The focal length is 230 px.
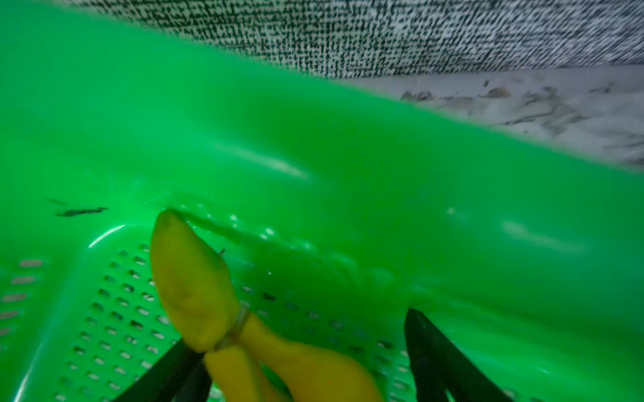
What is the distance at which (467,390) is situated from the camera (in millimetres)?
60

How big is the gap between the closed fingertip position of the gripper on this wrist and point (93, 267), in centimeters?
10.8

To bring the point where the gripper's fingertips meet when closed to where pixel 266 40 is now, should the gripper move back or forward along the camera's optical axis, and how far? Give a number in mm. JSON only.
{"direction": "forward", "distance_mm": 34}

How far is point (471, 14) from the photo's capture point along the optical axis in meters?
0.116

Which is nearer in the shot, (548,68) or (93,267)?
(93,267)

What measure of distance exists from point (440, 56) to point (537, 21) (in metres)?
0.046

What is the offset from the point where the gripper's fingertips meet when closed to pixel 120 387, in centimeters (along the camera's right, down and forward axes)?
(-8.9, 3.2, 0.8)

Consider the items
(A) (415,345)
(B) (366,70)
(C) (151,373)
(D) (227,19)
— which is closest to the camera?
(C) (151,373)

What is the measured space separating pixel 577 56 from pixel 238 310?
221 mm

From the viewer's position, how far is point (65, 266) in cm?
10.3

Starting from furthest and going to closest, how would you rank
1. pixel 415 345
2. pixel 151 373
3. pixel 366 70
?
pixel 366 70
pixel 415 345
pixel 151 373

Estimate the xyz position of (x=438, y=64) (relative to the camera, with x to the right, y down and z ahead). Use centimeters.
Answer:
(7.8, -7.6, 14.0)

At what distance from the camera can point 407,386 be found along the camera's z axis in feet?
0.299

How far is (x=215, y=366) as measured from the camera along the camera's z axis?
0.069 meters

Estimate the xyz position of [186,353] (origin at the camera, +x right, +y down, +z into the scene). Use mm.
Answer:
(-41, 48, 72)

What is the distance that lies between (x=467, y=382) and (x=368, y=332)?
3.9cm

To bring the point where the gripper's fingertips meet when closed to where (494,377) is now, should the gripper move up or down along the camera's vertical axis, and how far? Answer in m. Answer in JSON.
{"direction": "down", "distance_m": 0.022}

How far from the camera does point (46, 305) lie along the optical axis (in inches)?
4.10

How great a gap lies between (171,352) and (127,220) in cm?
6.5

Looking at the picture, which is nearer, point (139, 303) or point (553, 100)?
point (139, 303)

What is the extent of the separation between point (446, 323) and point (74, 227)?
0.162 metres

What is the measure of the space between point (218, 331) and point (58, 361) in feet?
0.331

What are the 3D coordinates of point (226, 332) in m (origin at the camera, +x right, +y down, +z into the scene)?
(-0.029, 0.042, 0.075)

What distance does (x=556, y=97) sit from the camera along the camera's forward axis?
13.2 cm

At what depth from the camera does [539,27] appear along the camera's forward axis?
12.1 centimetres

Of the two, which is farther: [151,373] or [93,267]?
[93,267]

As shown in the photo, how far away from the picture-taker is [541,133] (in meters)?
0.127
